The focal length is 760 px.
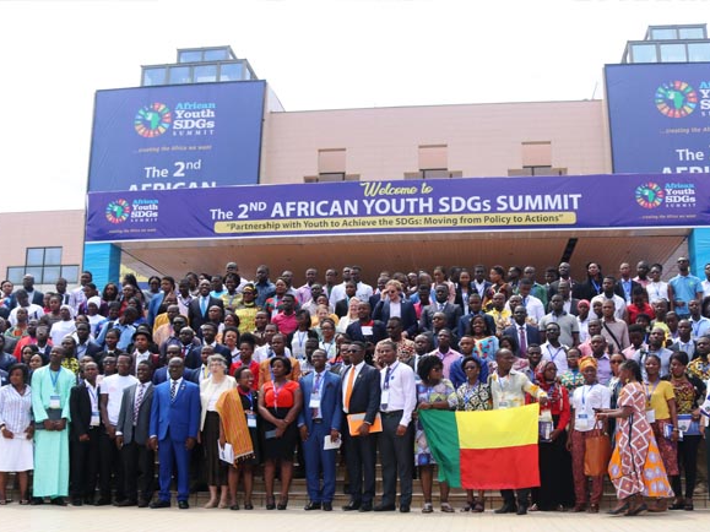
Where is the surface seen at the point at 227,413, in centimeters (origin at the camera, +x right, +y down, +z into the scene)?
(-149, 173, 896)

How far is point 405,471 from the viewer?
8403 mm

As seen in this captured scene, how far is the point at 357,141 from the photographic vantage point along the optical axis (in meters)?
24.3

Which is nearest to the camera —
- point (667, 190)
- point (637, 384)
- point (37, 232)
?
point (637, 384)

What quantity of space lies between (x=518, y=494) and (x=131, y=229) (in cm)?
1051

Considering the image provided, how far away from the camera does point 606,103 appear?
2243cm

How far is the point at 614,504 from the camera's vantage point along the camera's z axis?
865 centimetres

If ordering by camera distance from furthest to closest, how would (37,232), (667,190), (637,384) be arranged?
(37,232) > (667,190) > (637,384)

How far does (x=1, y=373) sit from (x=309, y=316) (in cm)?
413

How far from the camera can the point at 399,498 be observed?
29.4ft

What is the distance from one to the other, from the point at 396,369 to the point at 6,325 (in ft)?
23.4

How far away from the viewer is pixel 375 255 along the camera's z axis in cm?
1717

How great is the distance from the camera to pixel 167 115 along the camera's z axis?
23.5 meters

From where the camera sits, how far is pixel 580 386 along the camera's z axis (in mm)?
8611

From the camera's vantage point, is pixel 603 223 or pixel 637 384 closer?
pixel 637 384

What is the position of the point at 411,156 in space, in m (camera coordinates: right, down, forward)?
(1.76, -3.42, 23.82)

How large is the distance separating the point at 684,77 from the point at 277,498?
1845 cm

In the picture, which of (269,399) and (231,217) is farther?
(231,217)

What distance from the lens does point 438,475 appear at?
871cm

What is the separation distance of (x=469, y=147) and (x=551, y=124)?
2692mm

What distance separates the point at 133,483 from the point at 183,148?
601 inches

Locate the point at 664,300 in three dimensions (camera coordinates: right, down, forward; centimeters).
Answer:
(441, 50, 1089)

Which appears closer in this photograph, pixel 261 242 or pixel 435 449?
pixel 435 449
